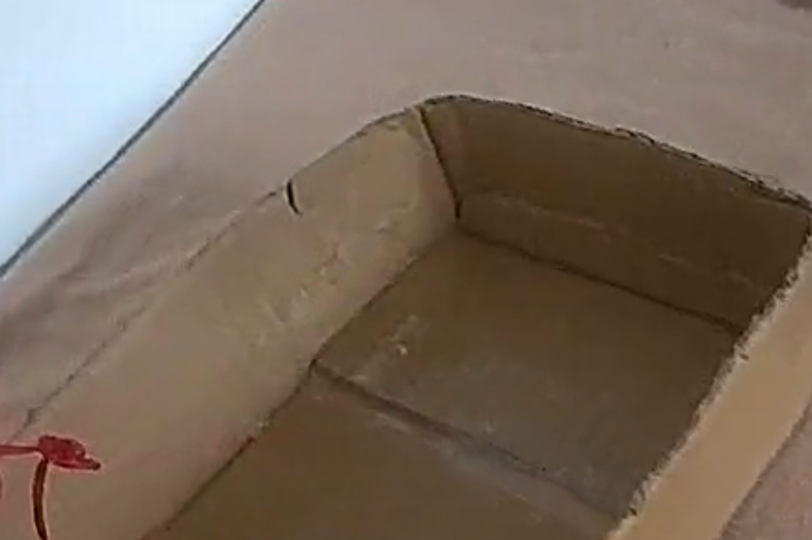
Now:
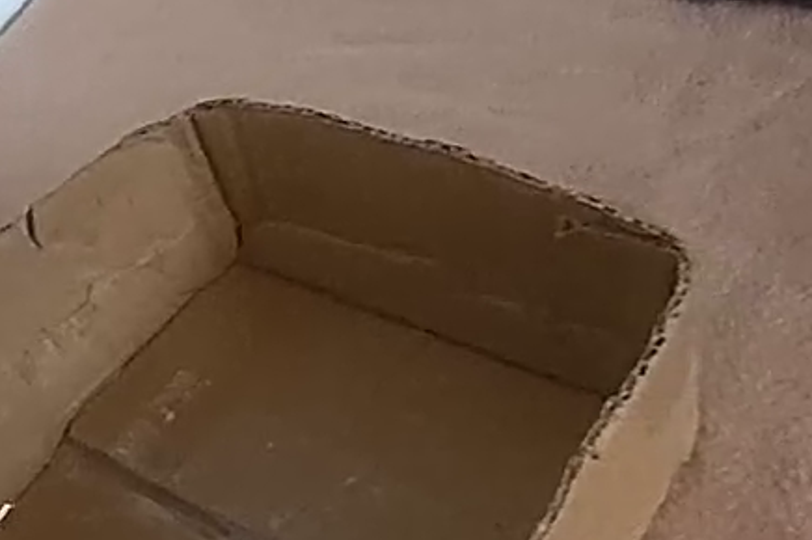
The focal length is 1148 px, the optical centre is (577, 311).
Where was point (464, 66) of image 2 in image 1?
[642, 70]
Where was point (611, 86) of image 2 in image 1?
[766, 87]
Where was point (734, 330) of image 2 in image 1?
out of view
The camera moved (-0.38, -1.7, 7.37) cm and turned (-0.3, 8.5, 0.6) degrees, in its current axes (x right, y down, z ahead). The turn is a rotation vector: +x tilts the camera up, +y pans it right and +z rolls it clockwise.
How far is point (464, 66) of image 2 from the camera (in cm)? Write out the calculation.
In image 1: (642, 70)
Lens distortion: small
Without the rotation = (642, 70) rotated by (0.3, -8.5, -0.6) degrees = (469, 63)
Parallax in x = 469 - 464 = 5 px, too small to triangulate
Depth ≈ 41.6 cm
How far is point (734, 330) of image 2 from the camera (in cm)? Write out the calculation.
In image 1: out of view, so can't triangulate
Depth ≈ 31.2 cm
